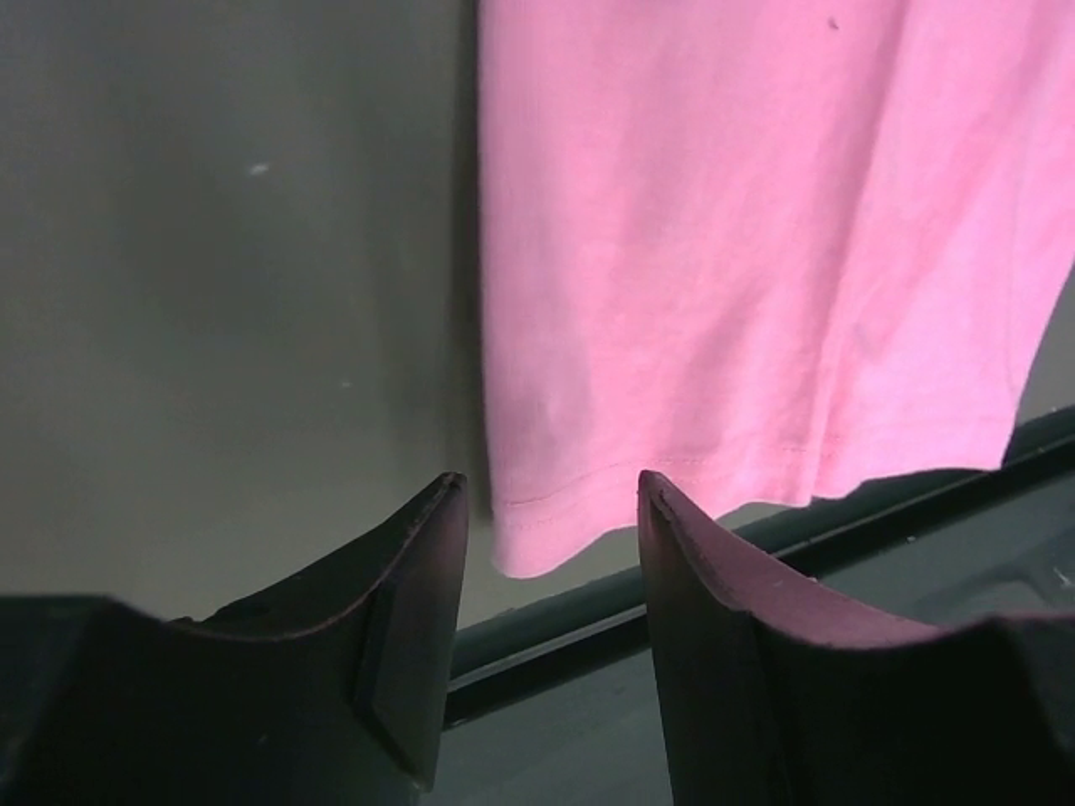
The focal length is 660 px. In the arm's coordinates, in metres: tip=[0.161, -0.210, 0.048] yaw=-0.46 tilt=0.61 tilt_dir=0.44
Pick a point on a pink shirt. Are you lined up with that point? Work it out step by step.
Pink shirt: at (778, 225)
Going straight down, the gripper lands at: (507, 436)
Offset right in the image: about 0.083 m
Offset up in the image: about 0.049 m
Image right, in the arm's axes = (cos(yaw), sin(yaw)) = (cos(-0.46), sin(-0.46)) = (0.896, -0.444)
Image up, in the arm's axes = (-sin(yaw), cos(yaw)) = (0.444, 0.896)
Move = offset right * image right + offset up * image up = 0.083 * (0.896, -0.444) + 0.049 * (0.444, 0.896) = (0.096, 0.007) m
Goal = tip + move = (0.161, -0.210) + (0.096, 0.007) = (0.257, -0.203) m
Distance to move = sqrt(0.096^2 + 0.007^2) = 0.096 m
Lined up (within 0.02 m)? 0.096 >= 0.02, so no
